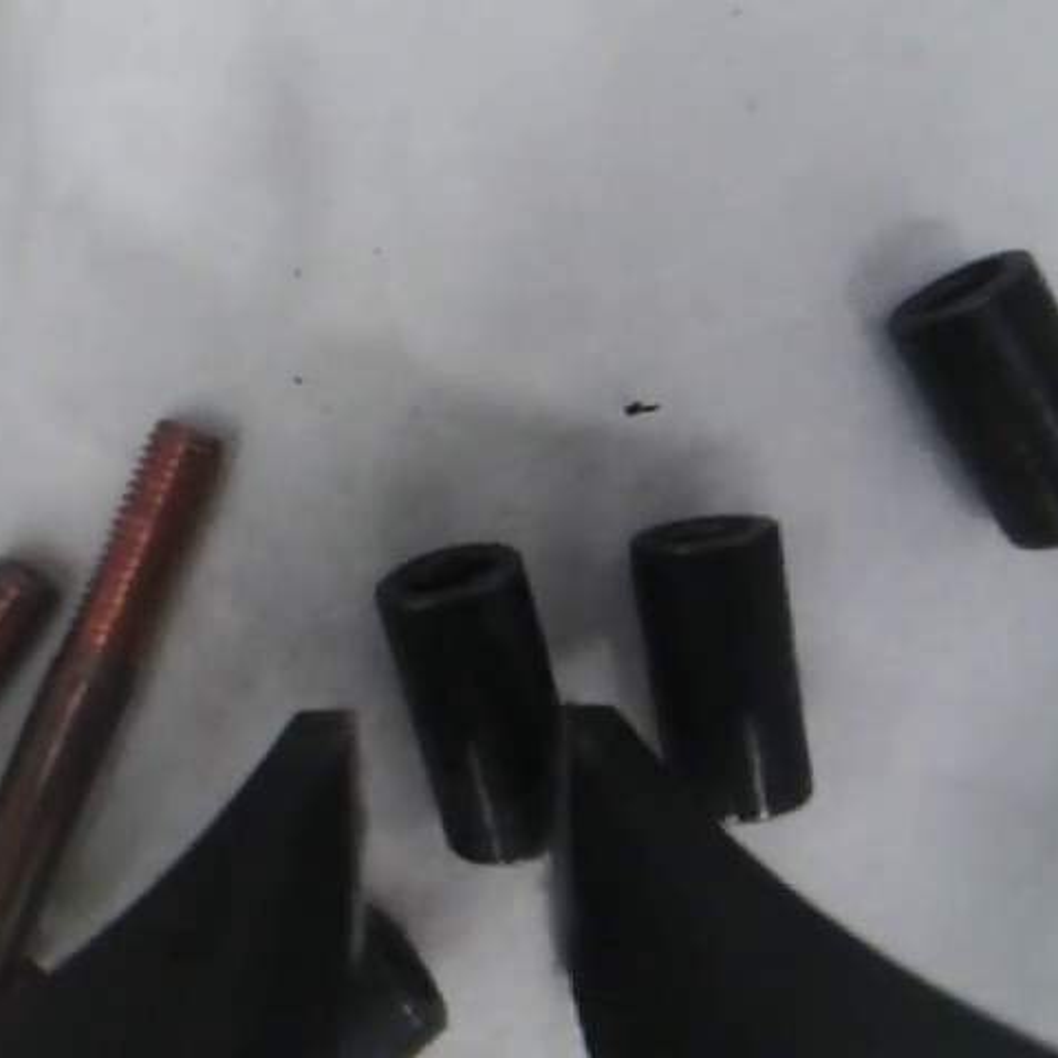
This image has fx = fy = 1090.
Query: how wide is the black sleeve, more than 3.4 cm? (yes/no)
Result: no
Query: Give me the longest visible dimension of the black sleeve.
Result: 3.8 cm
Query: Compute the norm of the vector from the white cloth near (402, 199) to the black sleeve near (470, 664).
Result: 5.8 cm
